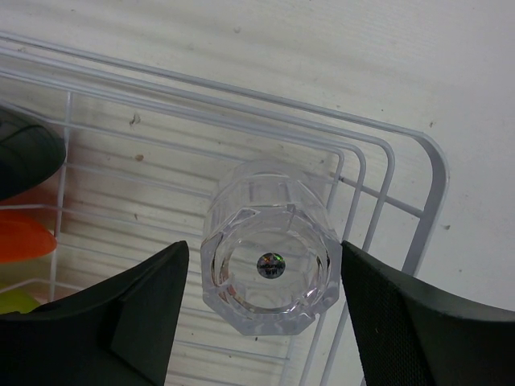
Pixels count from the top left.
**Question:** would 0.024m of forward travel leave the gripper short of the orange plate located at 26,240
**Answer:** No.

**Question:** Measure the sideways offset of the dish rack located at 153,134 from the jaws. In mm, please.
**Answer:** Left 81mm.

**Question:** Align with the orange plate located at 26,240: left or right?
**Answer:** Left.

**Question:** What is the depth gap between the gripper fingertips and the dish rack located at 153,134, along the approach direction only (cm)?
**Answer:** 10.4cm.

